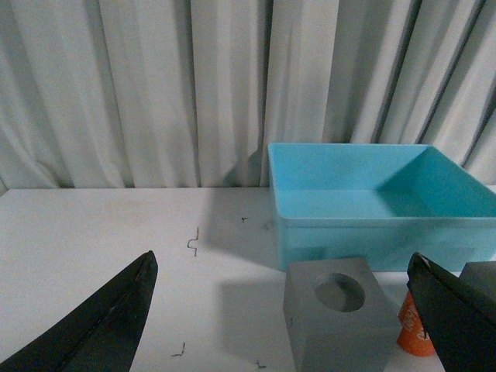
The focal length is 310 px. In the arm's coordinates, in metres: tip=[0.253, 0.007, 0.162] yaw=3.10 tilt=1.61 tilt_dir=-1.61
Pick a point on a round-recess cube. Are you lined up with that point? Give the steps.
Round-recess cube: at (311, 342)
Spot straight below the gripper: below the image
Error right in the image ≈ 0.052 m
Error up in the image ≈ 0.096 m
Image right, in the arm's axes = (cos(yaw), sin(yaw)) = (cos(3.10), sin(3.10)) = (-0.999, 0.042)
Image up, in the arm's axes = (-sin(yaw), cos(yaw)) = (-0.042, -0.999)
Move = error right × image right + error up × image up = 0.052 × (-0.999, 0.042) + 0.096 × (-0.042, -0.999) = (-0.056, -0.094) m
Goal = tip + move = (0.253, 0.007) + (-0.056, -0.094) = (0.197, -0.087) m
Distance to move = √((-0.056)² + (-0.094)²) = 0.109 m
Lined up (within 0.02 m)? 0.109 ≥ 0.02, so no
